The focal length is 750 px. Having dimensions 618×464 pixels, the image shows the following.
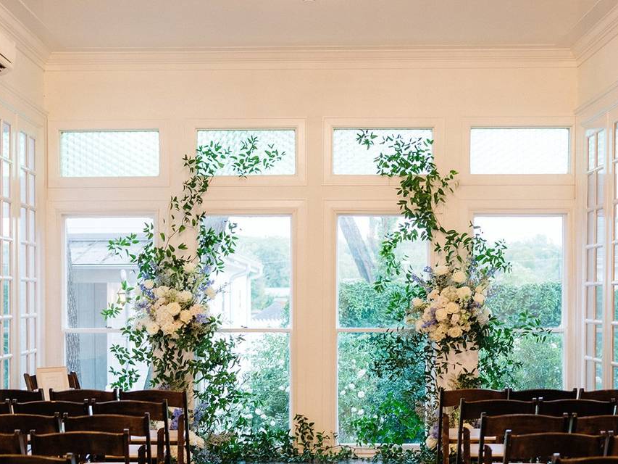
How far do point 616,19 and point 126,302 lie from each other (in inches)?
176

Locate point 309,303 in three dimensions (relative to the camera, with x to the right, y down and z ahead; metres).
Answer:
(0.00, 0.61, 6.38)

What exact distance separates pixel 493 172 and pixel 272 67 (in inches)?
83.1

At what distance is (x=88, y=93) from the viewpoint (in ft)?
21.3

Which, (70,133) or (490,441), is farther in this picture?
(70,133)

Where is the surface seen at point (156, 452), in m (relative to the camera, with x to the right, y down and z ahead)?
(-0.93, 1.35, 4.57)

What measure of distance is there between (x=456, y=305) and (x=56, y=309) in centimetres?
339

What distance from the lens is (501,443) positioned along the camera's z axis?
4.52m

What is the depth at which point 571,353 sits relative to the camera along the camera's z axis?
628cm

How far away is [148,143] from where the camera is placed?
6520 mm

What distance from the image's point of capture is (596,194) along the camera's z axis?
5895 millimetres

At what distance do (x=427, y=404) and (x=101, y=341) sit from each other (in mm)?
2863

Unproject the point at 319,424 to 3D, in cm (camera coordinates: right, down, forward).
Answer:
(9, 163, 633)

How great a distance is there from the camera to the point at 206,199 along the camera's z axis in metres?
6.41

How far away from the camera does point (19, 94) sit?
583 centimetres

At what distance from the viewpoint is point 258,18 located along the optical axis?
567 cm

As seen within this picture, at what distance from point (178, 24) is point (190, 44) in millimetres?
478

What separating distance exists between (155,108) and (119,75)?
432mm

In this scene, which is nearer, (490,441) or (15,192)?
(490,441)

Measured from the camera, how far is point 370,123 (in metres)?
6.40
